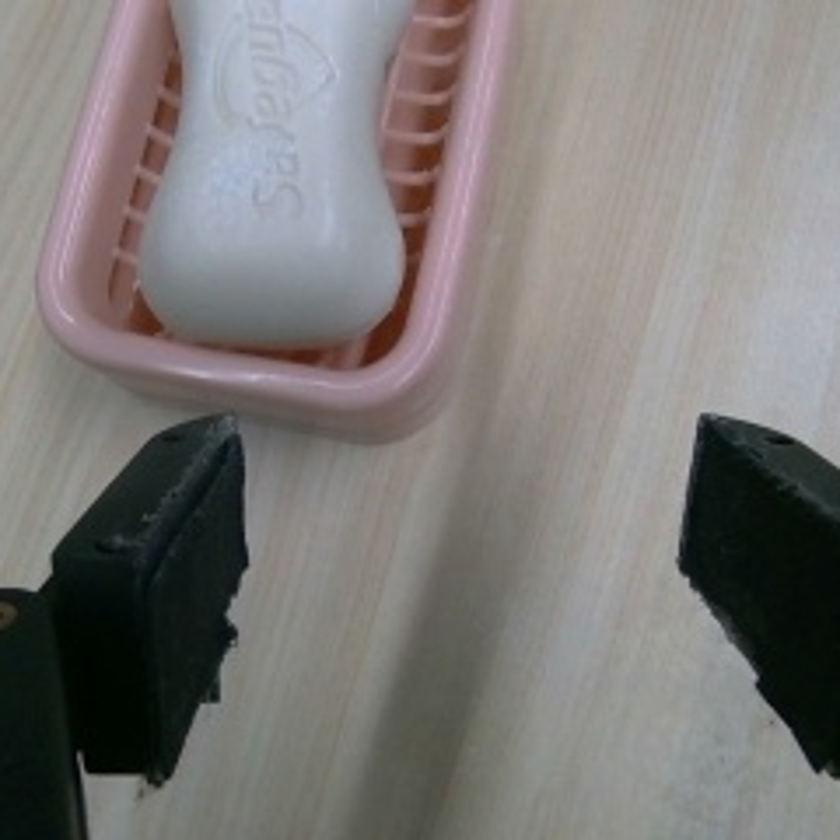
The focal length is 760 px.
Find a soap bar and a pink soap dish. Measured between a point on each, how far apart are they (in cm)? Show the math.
Soap bar: at (271, 239), depth ≈ 13.3 cm
Pink soap dish: at (358, 390), depth ≈ 14.3 cm
Gap in the image plane ≈ 3.0 cm
Depth gap = 14.3 − 13.3 = 1.0 cm
Straight-line distance = √(gap in the image plane² + depth gap²) = √(3.0² + 1.0²) = 3.2 cm
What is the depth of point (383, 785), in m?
0.161
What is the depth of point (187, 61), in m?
0.144
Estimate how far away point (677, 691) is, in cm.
15.9
